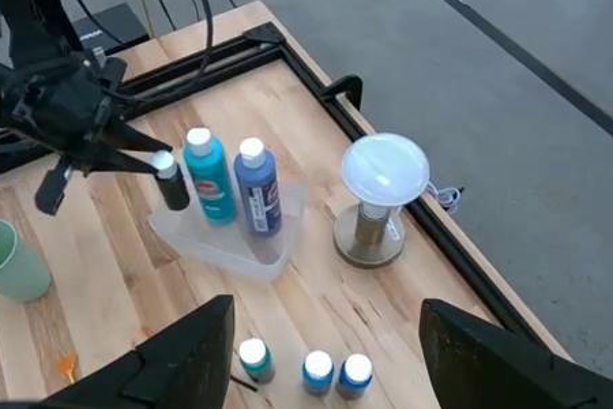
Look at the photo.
Q1. Is my end effector aligned on the blue bottle seen at (203, 149) inside 0.05 meters?
A1. No.

Q2. What's the along-axis gap between the gripper tips and the blue bottle seen at (203, 149), in m?
A2. 0.428 meters.

